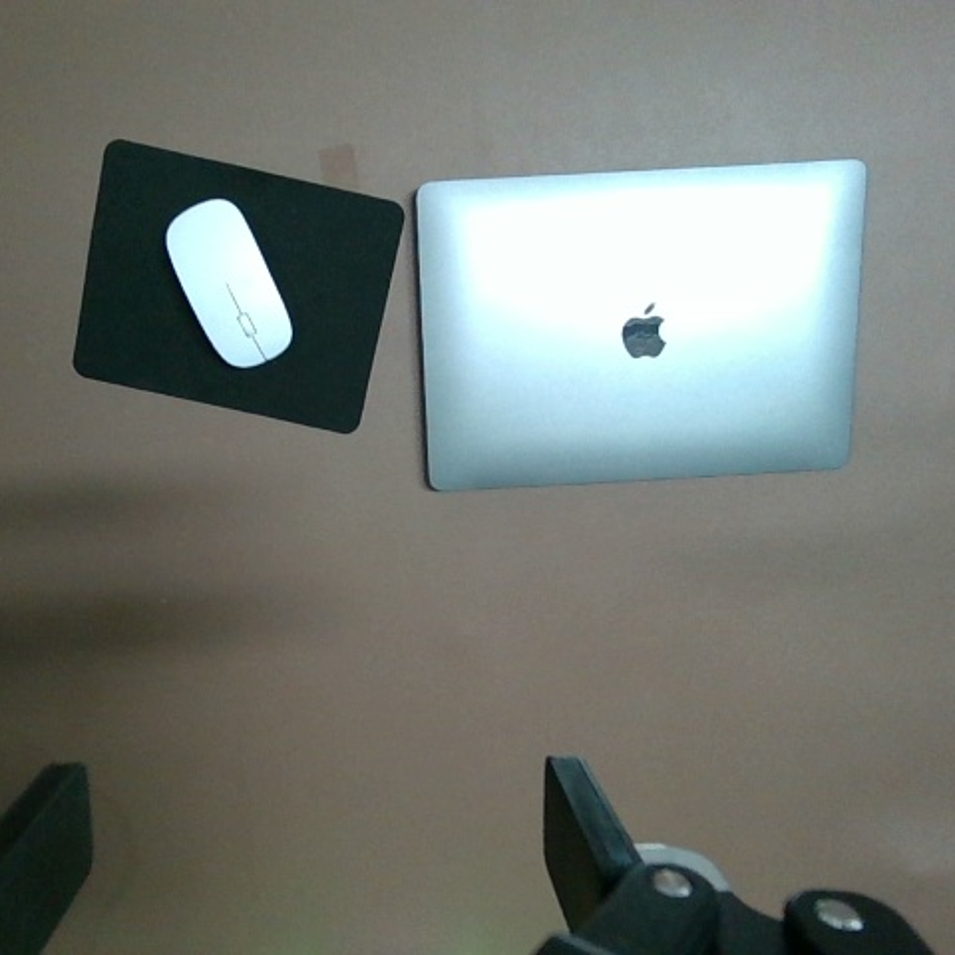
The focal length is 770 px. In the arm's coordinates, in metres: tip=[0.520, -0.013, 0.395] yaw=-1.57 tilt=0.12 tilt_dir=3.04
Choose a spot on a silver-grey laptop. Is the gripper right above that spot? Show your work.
Silver-grey laptop: pixel (631, 327)
Spot straight below the gripper: (362, 457)
Offset right in the image: about 0.187 m
Offset up in the image: about 0.089 m
Image right, in the arm's axes = (cos(yaw), sin(yaw)) = (cos(-1.57), sin(-1.57)) = (0.001, -1.000)
Image up, in the arm's axes = (-sin(yaw), cos(yaw)) = (1.000, 0.001)
Move = offset right * image right + offset up * image up = 0.187 * (0.001, -1.000) + 0.089 * (1.000, 0.001) = (0.089, -0.187) m
New position = tip + move = (0.520, -0.013) + (0.089, -0.187) = (0.609, -0.200) m
Length of the move = sqrt(0.089^2 + (-0.187)^2) = 0.207 m
Lined up (within 0.02 m)? 0.207 >= 0.02, so no
